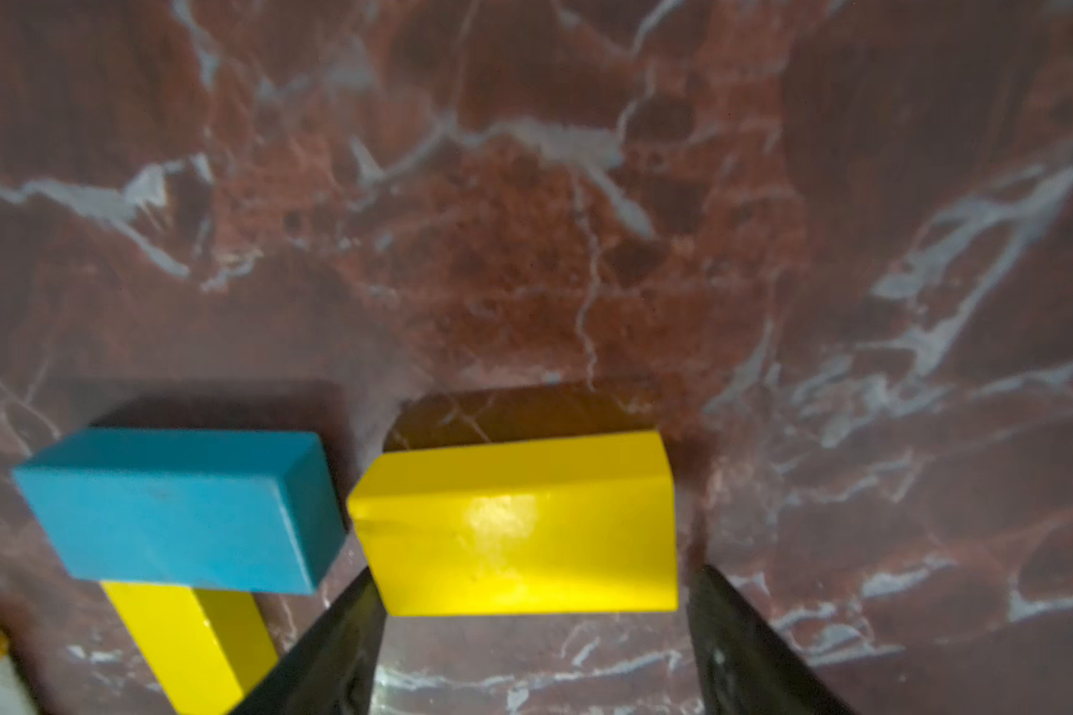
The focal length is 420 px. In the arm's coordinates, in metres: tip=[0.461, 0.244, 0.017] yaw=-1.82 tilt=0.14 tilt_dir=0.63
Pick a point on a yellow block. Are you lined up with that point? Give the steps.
Yellow block: pixel (539, 525)
Going straight down, the gripper lands at: (541, 559)
Error right in the image ≈ 0.001 m
Error up in the image ≈ 0.026 m
Image right, in the arm's axes = (cos(yaw), sin(yaw)) = (cos(-1.82), sin(-1.82)) = (-0.247, -0.969)
Image up, in the arm's axes = (-sin(yaw), cos(yaw)) = (0.969, -0.247)
Move = error right × image right + error up × image up = 0.001 × (-0.247, -0.969) + 0.026 × (0.969, -0.247) = (0.025, -0.007) m
Target = tip + move = (0.461, 0.244) + (0.025, -0.007) = (0.486, 0.237) m
Distance to move = √(0.025² + (-0.007)²) = 0.026 m
Lined up (within 0.02 m)? 0.026 ≥ 0.02, so no
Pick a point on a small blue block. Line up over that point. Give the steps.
Small blue block: pixel (213, 509)
Going straight down, the gripper lands at: (541, 559)
Error right in the image ≈ -0.064 m
Error up in the image ≈ 0.022 m
Image right, in the arm's axes = (cos(yaw), sin(yaw)) = (cos(-1.82), sin(-1.82)) = (-0.247, -0.969)
Image up, in the arm's axes = (-sin(yaw), cos(yaw)) = (0.969, -0.247)
Move = error right × image right + error up × image up = -0.064 × (-0.247, -0.969) + 0.022 × (0.969, -0.247) = (0.037, 0.057) m
Target = tip + move = (0.461, 0.244) + (0.037, 0.057) = (0.498, 0.301) m
Distance to move = √(0.037² + 0.057²) = 0.068 m
Lined up before moving (within 0.02 m)? 0.068 ≥ 0.02, so no
